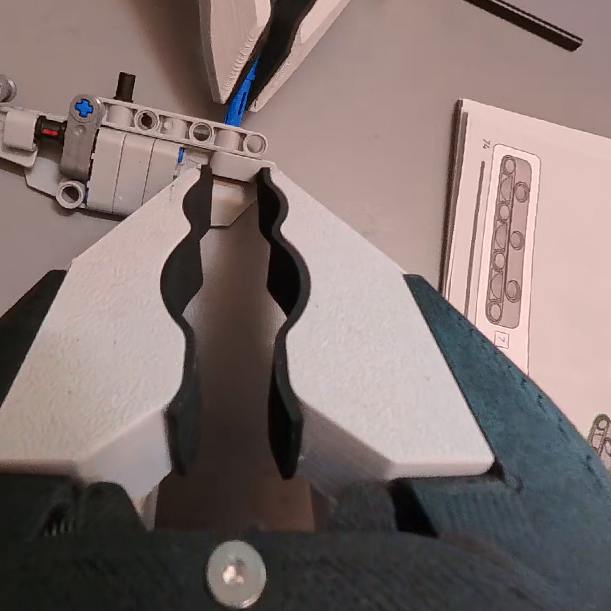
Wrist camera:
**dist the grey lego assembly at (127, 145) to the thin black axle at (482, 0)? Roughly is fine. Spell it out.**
Fourteen centimetres

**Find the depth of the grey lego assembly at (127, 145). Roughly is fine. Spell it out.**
Thirteen centimetres

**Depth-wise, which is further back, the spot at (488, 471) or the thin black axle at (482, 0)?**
The thin black axle at (482, 0)

